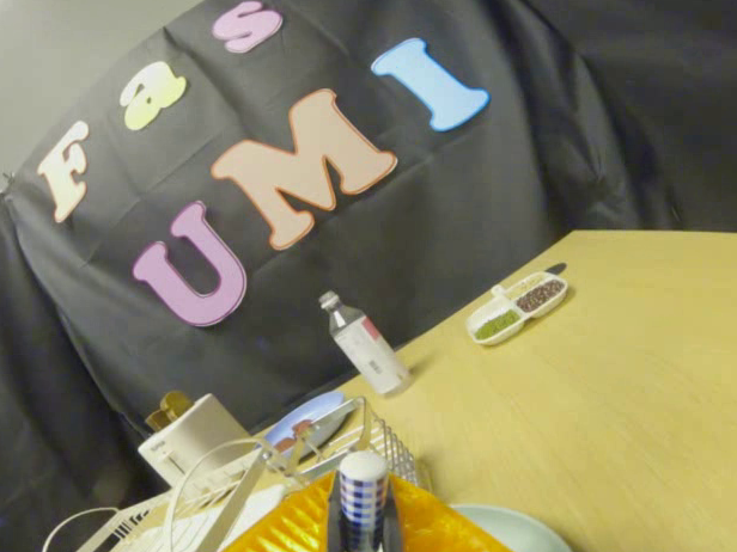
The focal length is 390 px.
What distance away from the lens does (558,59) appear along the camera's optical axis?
711 millimetres

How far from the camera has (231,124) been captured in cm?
89.1

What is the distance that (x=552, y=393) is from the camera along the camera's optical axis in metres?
0.298

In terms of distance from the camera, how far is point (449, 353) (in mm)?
545

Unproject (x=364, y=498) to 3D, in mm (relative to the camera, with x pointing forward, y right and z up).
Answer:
(93, -1, -71)

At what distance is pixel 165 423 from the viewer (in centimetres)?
58.3

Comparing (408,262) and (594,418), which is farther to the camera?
(408,262)

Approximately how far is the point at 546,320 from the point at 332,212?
0.576 meters

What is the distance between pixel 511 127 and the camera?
0.756 metres

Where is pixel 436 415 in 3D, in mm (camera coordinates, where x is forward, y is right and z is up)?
(389, 73, -169)

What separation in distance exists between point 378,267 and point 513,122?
1.587ft

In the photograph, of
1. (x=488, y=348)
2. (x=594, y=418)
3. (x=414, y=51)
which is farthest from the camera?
(x=414, y=51)

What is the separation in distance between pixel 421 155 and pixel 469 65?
29.7cm

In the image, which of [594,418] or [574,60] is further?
[574,60]

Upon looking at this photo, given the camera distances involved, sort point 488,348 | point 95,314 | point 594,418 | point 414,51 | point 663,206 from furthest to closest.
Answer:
point 95,314 > point 414,51 > point 663,206 > point 488,348 > point 594,418

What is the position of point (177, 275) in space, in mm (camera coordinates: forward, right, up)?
(943, -498, 14)

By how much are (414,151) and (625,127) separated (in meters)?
0.501

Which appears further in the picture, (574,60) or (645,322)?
(574,60)

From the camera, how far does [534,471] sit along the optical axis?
0.721ft

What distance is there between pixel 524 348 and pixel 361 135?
66.4cm

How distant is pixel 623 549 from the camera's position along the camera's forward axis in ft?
0.373

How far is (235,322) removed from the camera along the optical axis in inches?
37.02

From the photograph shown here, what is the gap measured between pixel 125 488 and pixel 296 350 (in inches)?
25.74
